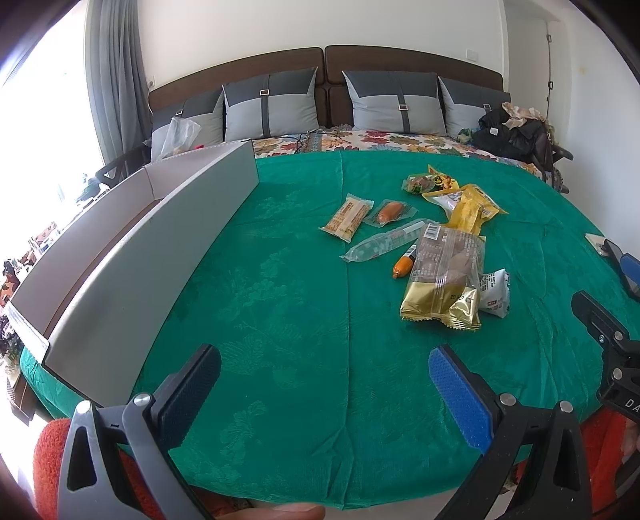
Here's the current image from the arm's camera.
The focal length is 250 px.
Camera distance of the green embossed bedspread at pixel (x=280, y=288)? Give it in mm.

Estimated at 259 millimetres.

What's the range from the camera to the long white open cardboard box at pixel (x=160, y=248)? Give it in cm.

Approximately 22.1 centimetres.

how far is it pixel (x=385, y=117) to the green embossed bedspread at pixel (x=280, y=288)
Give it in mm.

About 1292 millimetres.

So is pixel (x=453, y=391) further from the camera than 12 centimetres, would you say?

No.

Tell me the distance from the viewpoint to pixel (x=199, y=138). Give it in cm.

115.0 centimetres, roughly.

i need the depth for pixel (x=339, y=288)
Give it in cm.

Maybe 25.3 centimetres.

